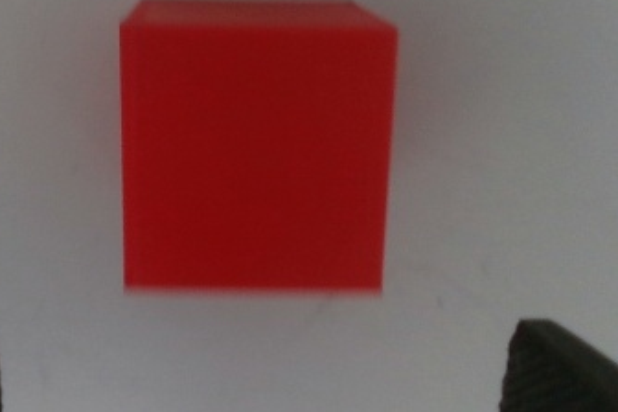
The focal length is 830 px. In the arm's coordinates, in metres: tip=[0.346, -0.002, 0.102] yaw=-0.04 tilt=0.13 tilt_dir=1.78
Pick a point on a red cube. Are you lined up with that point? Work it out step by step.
Red cube: at (256, 142)
Going straight down, the gripper lands at: (251, 281)
Gap right in the picture: about 0.000 m
Gap up in the picture: about 0.026 m
Picture right, in the arm's axes = (cos(yaw), sin(yaw)) = (cos(-0.04), sin(-0.04)) = (0.999, -0.040)
Picture up, in the arm's axes = (-sin(yaw), cos(yaw)) = (0.040, 0.999)
Move = gap right * picture right + gap up * picture up = 0.000 * (0.999, -0.040) + 0.026 * (0.040, 0.999) = (0.001, 0.026) m
New position = tip + move = (0.346, -0.002) + (0.001, 0.026) = (0.347, 0.024) m
Distance to move = sqrt(0.001^2 + 0.026^2) = 0.026 m
Lined up (within 0.02 m)? 0.026 >= 0.02, so no
